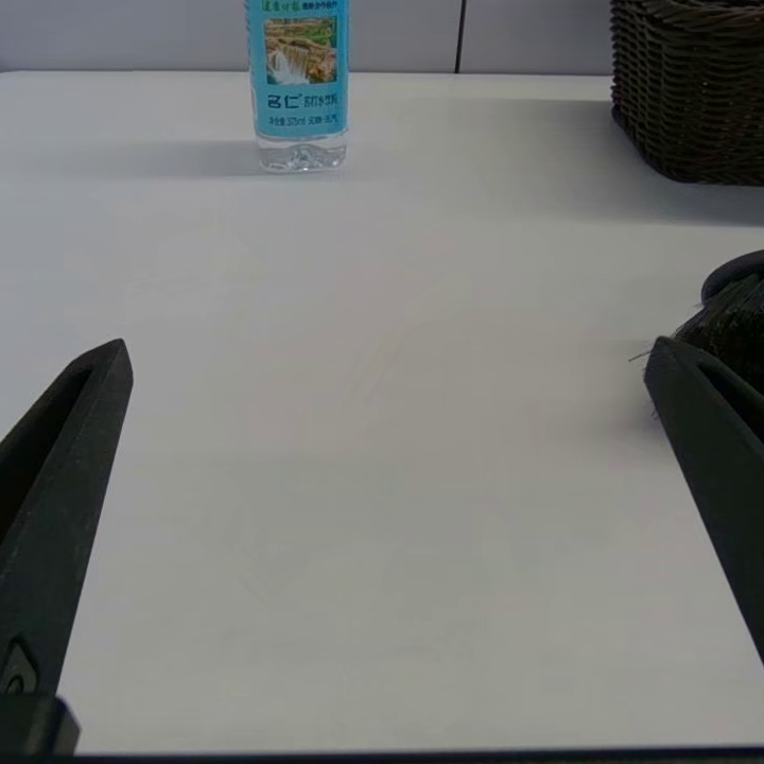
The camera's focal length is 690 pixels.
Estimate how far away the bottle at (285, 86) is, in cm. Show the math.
Real size ≈ 5.5 cm
Endpoints: (252, 86), (347, 86)
Apparent size = 347 - 252 = 95 px
Distance = focal length · real size / apparent size = 690 · 5.5 / 95 = 39.9 cm
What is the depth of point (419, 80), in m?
0.58
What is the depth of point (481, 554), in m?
0.21
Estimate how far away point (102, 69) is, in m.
0.59
